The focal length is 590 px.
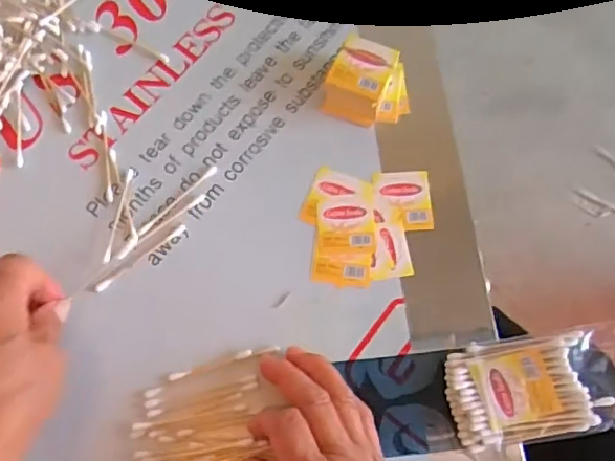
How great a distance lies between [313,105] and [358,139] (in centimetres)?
4.3

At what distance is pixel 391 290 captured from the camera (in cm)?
39.9

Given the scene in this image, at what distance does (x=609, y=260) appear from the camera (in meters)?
0.892

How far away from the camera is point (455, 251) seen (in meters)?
0.423

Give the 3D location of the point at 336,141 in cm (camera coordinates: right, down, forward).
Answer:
(2.1, -6.4, 42.8)

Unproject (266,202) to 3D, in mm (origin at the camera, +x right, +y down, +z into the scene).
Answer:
(-29, -19, 416)

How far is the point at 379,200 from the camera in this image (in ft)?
1.365

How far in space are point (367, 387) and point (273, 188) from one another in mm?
149

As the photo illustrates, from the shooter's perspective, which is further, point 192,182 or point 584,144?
point 584,144

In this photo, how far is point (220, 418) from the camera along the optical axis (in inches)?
14.42

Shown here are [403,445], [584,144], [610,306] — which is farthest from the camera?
[584,144]

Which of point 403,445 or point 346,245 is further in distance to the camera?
point 346,245

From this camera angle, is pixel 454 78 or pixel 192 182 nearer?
pixel 192 182

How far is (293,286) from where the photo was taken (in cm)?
39.8

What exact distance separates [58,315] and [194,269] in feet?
0.296

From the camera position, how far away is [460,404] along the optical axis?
1.204 ft

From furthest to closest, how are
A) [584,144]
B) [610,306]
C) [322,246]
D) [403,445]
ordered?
1. [584,144]
2. [610,306]
3. [322,246]
4. [403,445]

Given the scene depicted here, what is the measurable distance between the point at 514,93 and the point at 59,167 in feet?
2.383

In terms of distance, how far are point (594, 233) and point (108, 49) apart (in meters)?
0.755

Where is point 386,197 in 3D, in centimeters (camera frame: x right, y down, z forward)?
(5.5, -2.3, 41.7)

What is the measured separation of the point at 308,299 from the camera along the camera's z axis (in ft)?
1.299

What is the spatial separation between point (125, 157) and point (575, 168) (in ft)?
2.463

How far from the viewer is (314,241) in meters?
0.407
